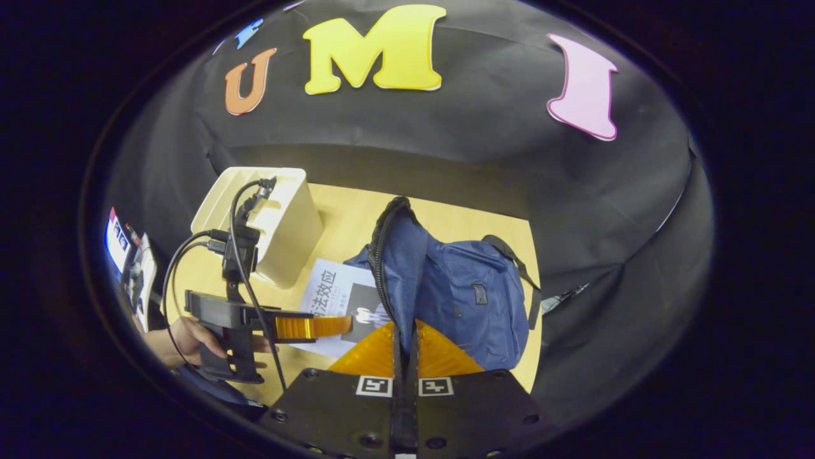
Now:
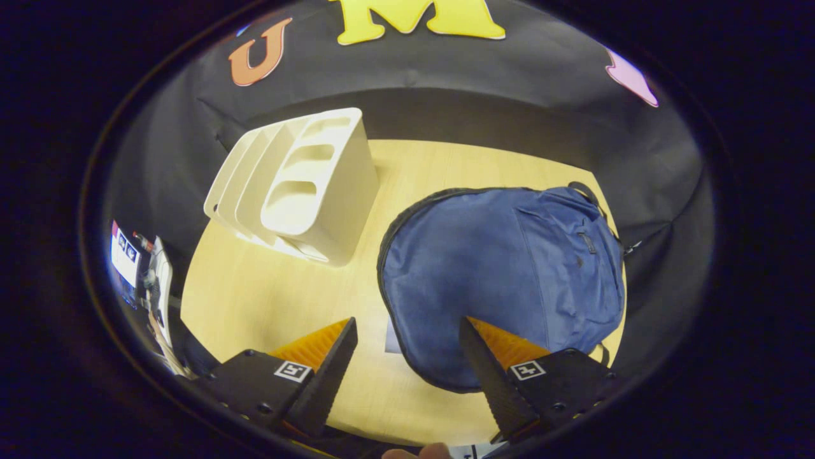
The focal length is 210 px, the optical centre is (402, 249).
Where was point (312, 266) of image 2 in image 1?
[266, 286]
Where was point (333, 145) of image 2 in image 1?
[280, 202]
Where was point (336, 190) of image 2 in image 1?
[276, 238]
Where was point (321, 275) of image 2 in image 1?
[269, 295]
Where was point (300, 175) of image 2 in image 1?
[256, 223]
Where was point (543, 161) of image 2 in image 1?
[475, 211]
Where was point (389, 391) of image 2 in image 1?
hidden
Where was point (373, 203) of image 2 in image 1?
[314, 244]
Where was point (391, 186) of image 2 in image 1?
[331, 231]
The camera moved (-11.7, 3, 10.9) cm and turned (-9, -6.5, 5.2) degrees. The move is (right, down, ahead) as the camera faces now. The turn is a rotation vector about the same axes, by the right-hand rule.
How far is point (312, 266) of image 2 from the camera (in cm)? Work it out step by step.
In image 1: (266, 286)
Lens distortion: too large to triangulate
Estimated depth ≈ 38.9 cm
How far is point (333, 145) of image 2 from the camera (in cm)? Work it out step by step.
In image 1: (280, 202)
Lens distortion: too large to triangulate
Estimated depth ≈ 26.5 cm
